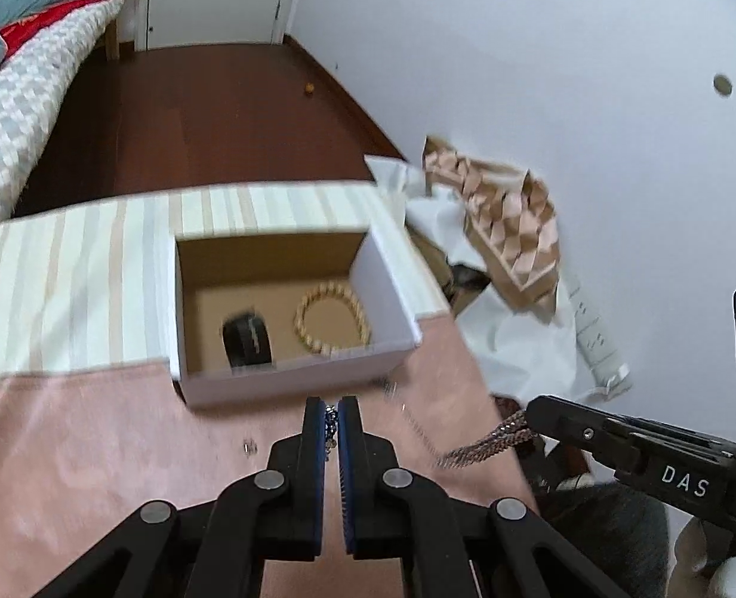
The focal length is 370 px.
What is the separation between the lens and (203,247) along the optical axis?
0.918ft

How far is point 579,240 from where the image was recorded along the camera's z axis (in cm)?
76.2

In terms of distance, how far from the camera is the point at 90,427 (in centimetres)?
21.5

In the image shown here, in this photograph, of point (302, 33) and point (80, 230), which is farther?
point (302, 33)

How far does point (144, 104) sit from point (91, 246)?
4.351 feet

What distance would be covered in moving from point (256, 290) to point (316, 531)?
0.293 metres

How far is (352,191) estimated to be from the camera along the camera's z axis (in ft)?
1.555

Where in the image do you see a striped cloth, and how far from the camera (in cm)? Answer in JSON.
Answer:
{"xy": [57, 287], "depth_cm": 25.8}

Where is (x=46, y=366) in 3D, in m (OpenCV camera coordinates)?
(-0.271, 0.056, 0.218)

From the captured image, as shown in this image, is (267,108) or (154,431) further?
(267,108)

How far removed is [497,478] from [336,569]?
0.578ft

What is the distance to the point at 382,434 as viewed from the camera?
0.303 meters

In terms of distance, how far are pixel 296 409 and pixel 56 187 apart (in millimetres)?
1152

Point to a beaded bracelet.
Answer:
(333,317)

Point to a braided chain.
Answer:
(480, 443)

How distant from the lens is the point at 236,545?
0.056 metres

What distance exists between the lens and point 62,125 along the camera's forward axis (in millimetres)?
966

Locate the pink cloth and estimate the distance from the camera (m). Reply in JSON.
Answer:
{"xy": [86, 454], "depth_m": 0.202}

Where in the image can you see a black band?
(248, 339)

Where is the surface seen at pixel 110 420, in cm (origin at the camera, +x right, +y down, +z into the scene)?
(-20.1, 9.6, 22.6)

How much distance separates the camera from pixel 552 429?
162mm

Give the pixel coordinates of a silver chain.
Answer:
(330,427)

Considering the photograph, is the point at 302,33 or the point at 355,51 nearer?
the point at 355,51
